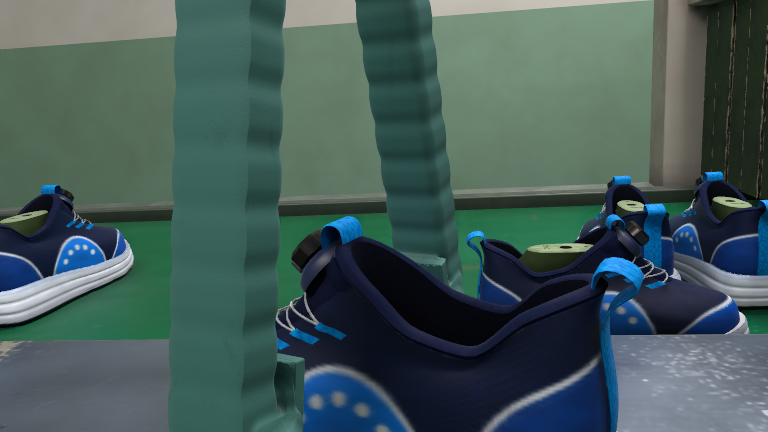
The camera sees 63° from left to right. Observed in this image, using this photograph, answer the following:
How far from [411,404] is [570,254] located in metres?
0.27

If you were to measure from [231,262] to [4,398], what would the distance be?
0.969 feet

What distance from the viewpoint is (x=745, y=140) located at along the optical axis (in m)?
0.83

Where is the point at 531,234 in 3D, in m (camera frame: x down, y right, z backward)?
(0.026, 0.206, -0.875)

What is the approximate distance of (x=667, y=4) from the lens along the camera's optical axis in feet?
3.27

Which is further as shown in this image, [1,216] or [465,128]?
[465,128]

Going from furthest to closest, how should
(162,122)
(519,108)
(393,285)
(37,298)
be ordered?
(162,122)
(519,108)
(37,298)
(393,285)

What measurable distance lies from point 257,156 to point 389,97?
0.13 metres

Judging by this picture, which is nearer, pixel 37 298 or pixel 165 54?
pixel 37 298

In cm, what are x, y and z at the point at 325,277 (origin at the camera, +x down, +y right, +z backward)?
(2.7, -2.6, -27.5)

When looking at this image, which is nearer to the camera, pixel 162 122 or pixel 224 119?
pixel 224 119

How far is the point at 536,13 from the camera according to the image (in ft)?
5.54

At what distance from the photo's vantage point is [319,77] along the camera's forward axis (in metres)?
1.80

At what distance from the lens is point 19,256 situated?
64.6 centimetres

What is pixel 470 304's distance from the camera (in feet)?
0.93

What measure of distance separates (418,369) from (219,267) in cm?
9.2

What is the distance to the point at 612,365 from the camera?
0.24 metres

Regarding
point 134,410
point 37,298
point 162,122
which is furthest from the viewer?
point 162,122

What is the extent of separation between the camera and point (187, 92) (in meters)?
0.21

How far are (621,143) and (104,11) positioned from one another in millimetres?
1530

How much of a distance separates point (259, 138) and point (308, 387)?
0.390 feet

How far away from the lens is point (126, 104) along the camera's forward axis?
1.88 metres

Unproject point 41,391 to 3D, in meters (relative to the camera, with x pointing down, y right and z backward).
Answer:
(0.114, -0.222, -0.406)
